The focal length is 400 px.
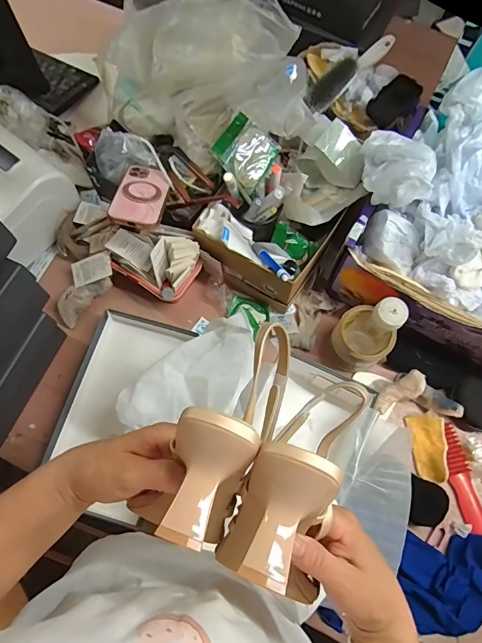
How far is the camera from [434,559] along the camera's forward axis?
21.76 inches

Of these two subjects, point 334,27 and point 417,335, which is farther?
point 334,27

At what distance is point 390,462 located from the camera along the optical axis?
1.693ft

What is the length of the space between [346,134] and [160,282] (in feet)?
1.250

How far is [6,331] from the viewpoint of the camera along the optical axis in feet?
1.741

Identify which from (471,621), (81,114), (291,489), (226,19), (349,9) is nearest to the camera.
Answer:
(291,489)

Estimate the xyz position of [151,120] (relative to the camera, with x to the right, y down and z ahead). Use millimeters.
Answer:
(-148, -327, 684)

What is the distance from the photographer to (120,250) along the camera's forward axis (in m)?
0.643

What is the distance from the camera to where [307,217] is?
2.103 feet

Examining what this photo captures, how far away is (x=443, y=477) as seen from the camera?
0.576 meters

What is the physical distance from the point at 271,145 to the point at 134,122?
0.250 meters

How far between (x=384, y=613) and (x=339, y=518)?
76 mm

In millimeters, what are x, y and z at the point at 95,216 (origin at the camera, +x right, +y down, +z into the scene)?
(-257, -182, 716)

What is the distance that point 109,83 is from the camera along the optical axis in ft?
2.205

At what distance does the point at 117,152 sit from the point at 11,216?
0.638 feet

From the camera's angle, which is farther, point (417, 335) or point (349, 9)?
point (349, 9)

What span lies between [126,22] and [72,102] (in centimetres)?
21.0

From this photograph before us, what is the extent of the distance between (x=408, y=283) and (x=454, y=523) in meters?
0.362

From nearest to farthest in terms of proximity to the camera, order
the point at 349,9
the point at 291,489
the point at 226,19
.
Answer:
the point at 291,489
the point at 226,19
the point at 349,9

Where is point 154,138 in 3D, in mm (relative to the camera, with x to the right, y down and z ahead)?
(-148, -306, 703)

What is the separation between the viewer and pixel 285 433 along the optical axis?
28.4 centimetres

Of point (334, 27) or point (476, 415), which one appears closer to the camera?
point (476, 415)

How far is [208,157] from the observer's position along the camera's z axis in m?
0.660
